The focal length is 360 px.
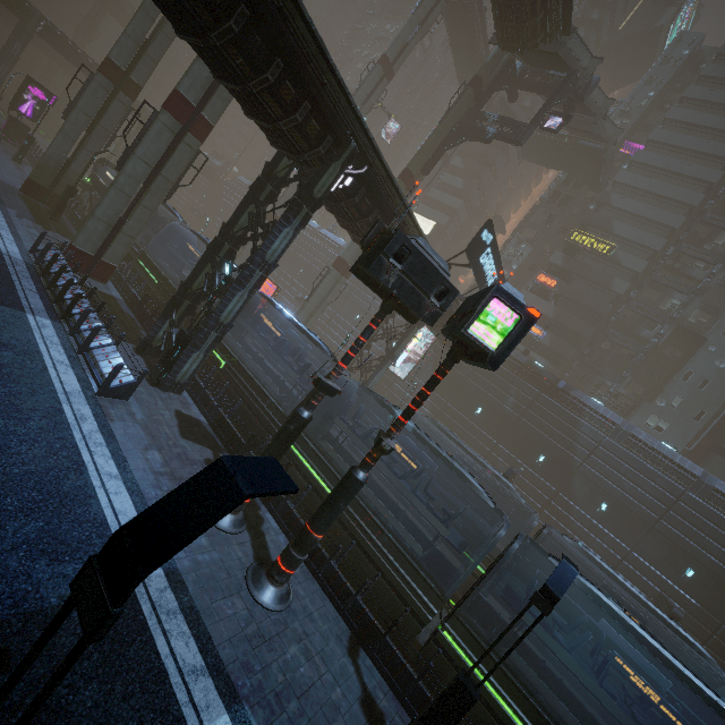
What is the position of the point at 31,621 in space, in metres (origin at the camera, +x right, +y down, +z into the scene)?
(-5.25, 4.10, 5.74)

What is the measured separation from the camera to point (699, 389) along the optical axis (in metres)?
37.8

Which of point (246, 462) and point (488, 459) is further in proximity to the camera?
point (488, 459)

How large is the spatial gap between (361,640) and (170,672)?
530cm

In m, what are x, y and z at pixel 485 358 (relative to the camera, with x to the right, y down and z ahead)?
(2.63, -0.08, 7.74)

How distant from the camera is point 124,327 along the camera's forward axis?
16734mm

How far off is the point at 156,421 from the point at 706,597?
119 feet

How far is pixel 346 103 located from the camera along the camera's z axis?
1155 centimetres

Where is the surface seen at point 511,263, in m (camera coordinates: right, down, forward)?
(19.85, -13.21, 48.31)

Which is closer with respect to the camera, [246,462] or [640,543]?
[246,462]

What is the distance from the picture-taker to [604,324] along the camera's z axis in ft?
141

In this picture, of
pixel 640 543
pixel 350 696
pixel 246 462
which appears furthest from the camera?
pixel 640 543

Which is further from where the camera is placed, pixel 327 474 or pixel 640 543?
pixel 640 543

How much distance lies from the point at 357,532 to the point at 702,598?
2921 cm

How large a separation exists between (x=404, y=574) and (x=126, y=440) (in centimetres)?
928

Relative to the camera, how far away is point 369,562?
1177cm

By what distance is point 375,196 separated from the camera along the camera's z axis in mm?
15148

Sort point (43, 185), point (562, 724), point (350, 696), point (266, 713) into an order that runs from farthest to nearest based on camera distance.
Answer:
point (43, 185), point (562, 724), point (350, 696), point (266, 713)

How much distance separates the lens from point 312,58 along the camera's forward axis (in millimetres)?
10633

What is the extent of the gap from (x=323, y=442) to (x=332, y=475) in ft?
4.34

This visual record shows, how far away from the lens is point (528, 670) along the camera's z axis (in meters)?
9.46

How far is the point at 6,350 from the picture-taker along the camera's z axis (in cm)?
1045

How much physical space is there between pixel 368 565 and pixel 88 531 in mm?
7873
